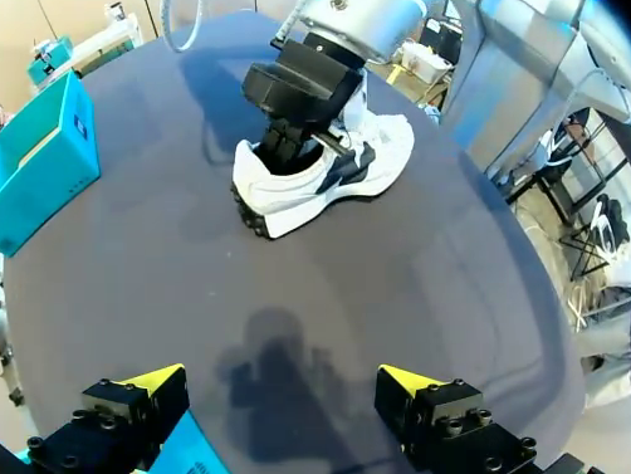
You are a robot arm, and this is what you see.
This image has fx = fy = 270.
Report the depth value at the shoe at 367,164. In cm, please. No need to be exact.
Looks like 35 cm.
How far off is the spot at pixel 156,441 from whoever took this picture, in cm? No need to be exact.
Its depth is about 6 cm.
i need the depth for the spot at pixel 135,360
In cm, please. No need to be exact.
Looks like 26 cm.
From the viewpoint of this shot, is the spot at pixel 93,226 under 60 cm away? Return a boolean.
True
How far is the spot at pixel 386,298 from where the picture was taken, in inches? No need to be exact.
Roughly 13 in from the viewpoint.
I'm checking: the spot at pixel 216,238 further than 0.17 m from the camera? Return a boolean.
True
